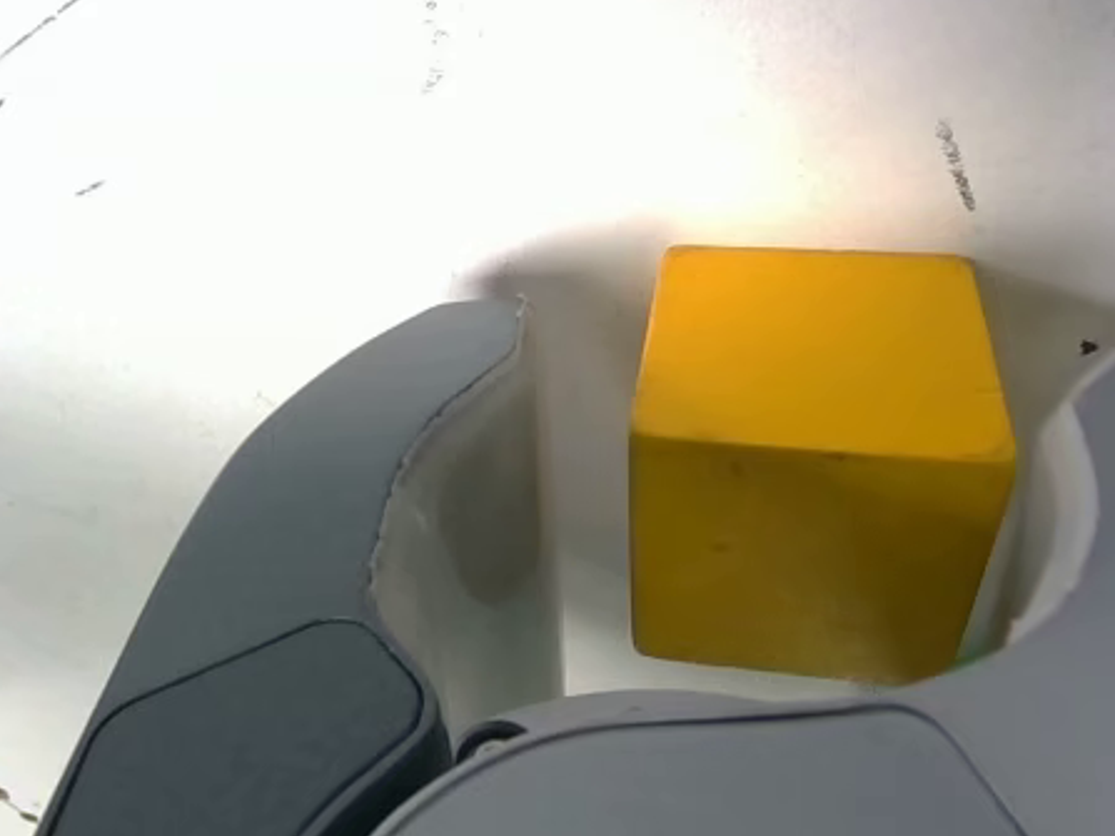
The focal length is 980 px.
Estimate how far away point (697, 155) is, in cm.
12.6
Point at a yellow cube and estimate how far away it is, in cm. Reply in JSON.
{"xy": [821, 435], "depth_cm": 10.1}
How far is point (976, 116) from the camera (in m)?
0.12
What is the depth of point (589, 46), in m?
0.12
